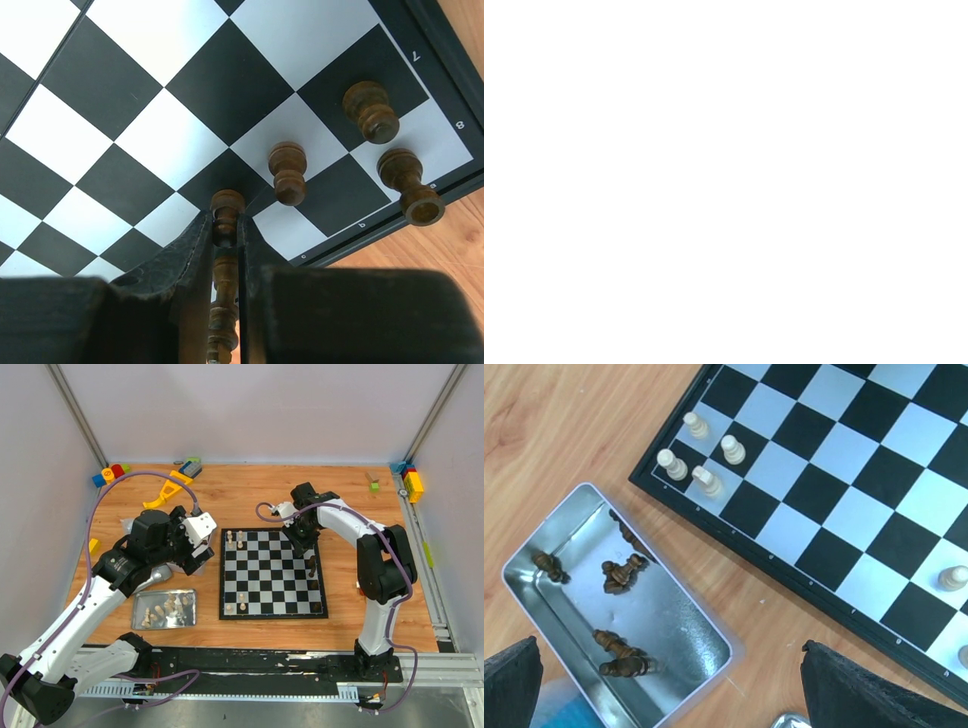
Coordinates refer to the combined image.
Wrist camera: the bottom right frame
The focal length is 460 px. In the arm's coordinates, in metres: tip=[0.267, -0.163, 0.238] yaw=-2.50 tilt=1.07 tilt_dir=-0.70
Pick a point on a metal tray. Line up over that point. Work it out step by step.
Metal tray: at (557, 624)
Spot straight below the gripper: (776, 654)
Error right in the picture ≈ -0.191 m
Error up in the picture ≈ 0.024 m
Picture right, in the arm's axes = (cos(yaw), sin(yaw)) = (cos(-2.50), sin(-2.50)) = (-0.801, -0.598)
Picture up, in the arm's axes = (-sin(yaw), cos(yaw)) = (0.598, -0.801)
Move = error right × picture right + error up × picture up = -0.191 × (-0.801, -0.598) + 0.024 × (0.598, -0.801) = (0.167, 0.095) m
New position = tip + move = (0.267, -0.163) + (0.167, 0.095) = (0.434, -0.068) m
Length of the move = √(0.167² + 0.095²) = 0.192 m
Lined up before the move (within 0.02 m)? 0.192 ≥ 0.02, so no
